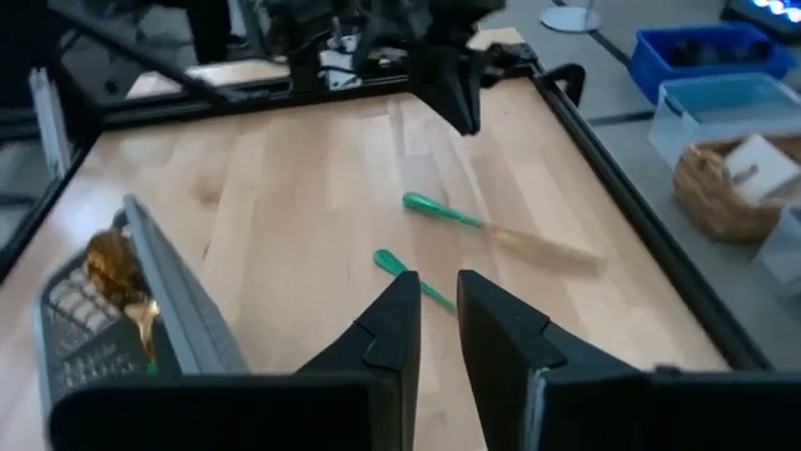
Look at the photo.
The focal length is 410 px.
the gold spoon L/R of the gripper: left
forward reach from the jaw tips to the green handle near (418, 202) (millimetres): 373
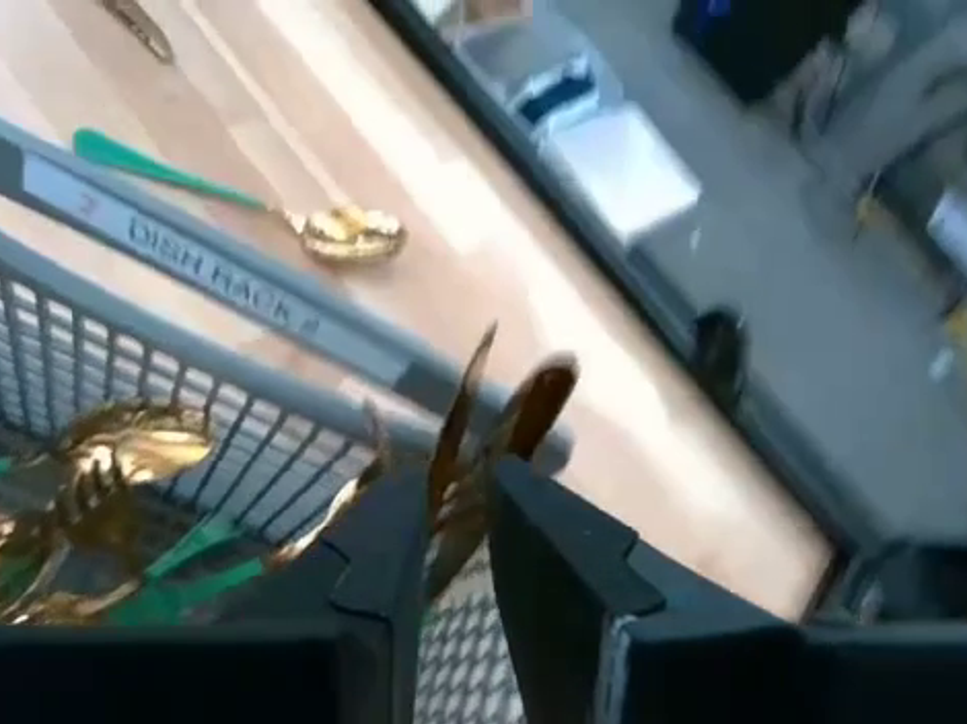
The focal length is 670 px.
the spoon near (348, 235) L/R of the gripper: left
forward reach from the jaw tips to the green handle near (202, 186) (millimetres): 325
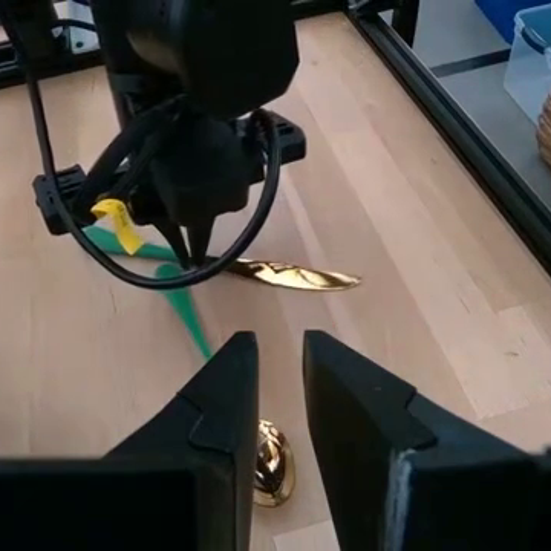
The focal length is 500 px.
the knife near (280, 274) L/R of the gripper: right
forward reach from the jaw tips to the knife near (280, 274) (millimetres): 266
